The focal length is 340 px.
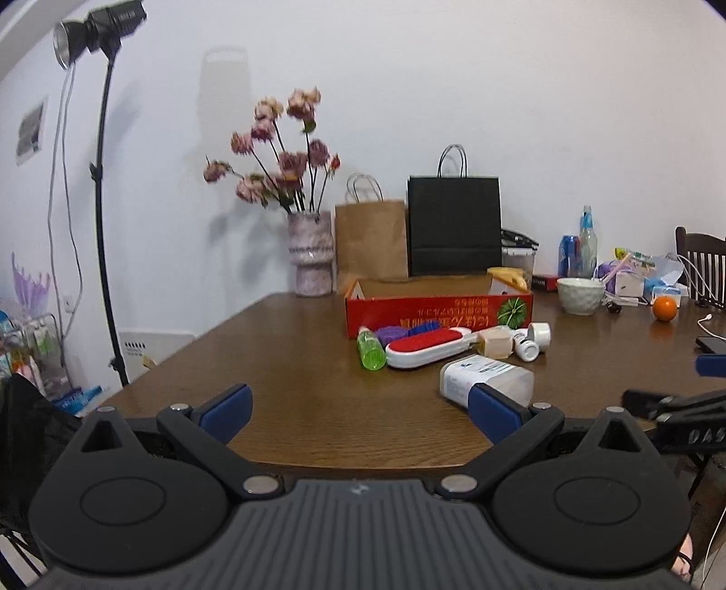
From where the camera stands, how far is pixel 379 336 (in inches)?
20.83

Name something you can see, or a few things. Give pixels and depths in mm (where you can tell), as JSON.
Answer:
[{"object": "red box", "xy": [436, 313], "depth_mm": 555}, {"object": "chair", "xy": [701, 268]}, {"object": "red-topped brush", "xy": [429, 347], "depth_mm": 449}]

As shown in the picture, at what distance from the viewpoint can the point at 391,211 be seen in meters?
0.940

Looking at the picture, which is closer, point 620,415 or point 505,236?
point 620,415

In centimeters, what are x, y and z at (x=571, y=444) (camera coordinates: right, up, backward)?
(6.2, -4.2, -8.1)

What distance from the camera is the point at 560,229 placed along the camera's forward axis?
95.1cm

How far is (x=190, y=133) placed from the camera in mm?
990

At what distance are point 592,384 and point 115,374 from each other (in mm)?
1717

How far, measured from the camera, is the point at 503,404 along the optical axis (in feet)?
0.357

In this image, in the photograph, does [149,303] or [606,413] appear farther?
[149,303]

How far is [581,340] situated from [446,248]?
1.568 feet

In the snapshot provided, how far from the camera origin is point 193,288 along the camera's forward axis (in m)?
1.115

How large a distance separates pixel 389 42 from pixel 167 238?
1034 millimetres

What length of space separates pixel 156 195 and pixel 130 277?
1.149ft

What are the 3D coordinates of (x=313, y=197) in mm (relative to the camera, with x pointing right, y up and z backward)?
(-148, 320, -988)

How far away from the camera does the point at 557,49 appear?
791mm

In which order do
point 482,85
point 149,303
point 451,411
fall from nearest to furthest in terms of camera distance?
point 451,411 → point 482,85 → point 149,303

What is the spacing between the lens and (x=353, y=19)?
0.852m
